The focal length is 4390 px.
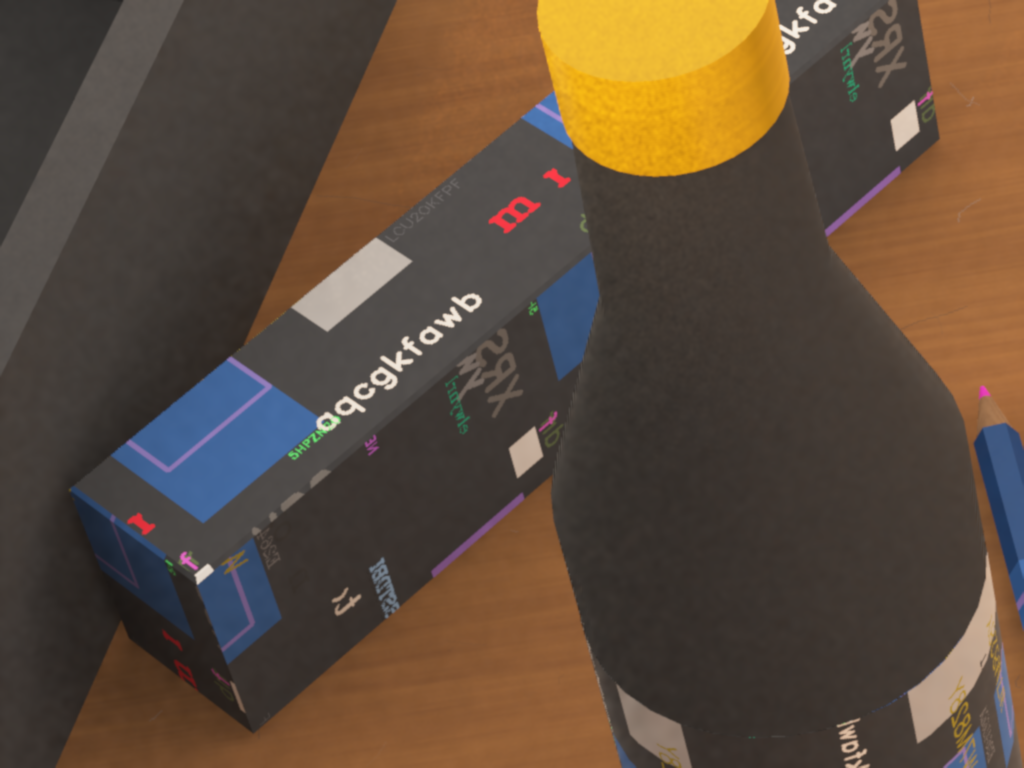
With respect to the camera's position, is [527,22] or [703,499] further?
[527,22]

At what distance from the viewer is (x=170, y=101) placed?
808 mm

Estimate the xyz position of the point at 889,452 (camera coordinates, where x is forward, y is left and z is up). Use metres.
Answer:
(0.600, -0.052, -0.009)

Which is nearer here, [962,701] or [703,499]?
[703,499]

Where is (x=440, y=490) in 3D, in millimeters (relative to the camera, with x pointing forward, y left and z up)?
(793, 13, -19)

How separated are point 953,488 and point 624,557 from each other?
0.047 m

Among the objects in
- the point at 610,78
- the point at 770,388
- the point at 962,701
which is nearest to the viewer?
the point at 610,78

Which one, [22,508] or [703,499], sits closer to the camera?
[703,499]

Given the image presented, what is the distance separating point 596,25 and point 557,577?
0.845ft

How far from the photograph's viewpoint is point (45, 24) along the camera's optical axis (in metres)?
0.922

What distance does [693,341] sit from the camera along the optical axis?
581mm

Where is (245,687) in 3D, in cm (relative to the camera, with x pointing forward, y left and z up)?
(77.9, 4.7, -5.4)

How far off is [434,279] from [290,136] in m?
0.083

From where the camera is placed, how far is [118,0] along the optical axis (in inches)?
36.30

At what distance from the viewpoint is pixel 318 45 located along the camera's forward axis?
0.873 metres

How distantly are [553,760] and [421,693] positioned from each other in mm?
30

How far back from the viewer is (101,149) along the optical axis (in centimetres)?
78.7

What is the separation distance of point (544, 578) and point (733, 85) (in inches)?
10.24

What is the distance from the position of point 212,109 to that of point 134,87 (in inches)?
1.31

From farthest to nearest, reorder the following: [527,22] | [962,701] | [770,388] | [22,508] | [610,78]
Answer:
[527,22]
[22,508]
[962,701]
[770,388]
[610,78]

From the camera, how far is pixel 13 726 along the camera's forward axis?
0.773 meters

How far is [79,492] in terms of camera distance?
2.541ft

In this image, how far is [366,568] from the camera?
0.788 meters
